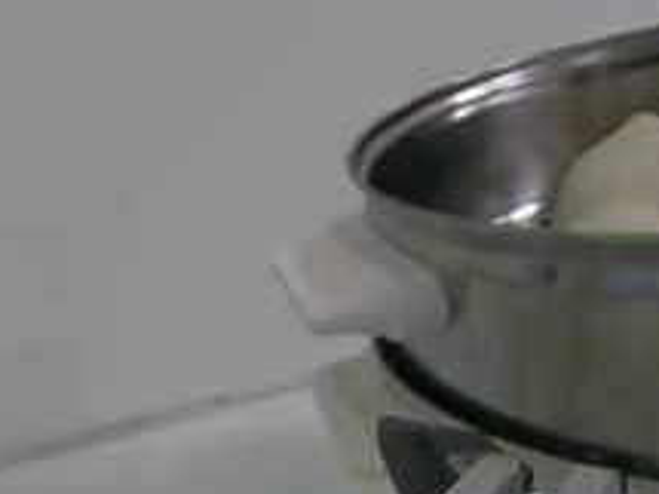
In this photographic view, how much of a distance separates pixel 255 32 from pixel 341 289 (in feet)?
1.10

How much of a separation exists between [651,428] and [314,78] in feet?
1.33

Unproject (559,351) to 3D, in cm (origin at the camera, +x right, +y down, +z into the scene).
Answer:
(6.5, 3.0, 31.4)

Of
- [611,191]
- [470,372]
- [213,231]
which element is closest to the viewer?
[470,372]

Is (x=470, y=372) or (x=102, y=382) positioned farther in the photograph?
(x=102, y=382)

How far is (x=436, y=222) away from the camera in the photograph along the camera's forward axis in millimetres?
328

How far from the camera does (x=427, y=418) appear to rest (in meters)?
0.37

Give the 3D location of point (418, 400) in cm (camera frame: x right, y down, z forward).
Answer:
(2.9, 5.3, 37.1)

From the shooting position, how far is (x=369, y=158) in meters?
0.42

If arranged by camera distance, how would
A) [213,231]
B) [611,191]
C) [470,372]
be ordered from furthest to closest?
1. [213,231]
2. [611,191]
3. [470,372]

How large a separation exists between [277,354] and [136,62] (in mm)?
227

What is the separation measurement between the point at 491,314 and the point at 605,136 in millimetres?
214

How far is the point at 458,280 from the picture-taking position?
0.33 metres

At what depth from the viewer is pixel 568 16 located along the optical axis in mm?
702

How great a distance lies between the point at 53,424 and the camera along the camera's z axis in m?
0.69

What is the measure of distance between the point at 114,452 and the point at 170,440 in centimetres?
3.8

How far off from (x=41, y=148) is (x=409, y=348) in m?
0.34

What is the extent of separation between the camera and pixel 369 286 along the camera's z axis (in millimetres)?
349

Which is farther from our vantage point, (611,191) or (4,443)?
(4,443)

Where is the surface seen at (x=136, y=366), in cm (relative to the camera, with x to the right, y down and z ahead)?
(-13.5, 8.3, 69.1)

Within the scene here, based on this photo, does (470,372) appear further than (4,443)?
No

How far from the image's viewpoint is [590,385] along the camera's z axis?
31.2 cm

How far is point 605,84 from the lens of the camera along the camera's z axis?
1.677 ft
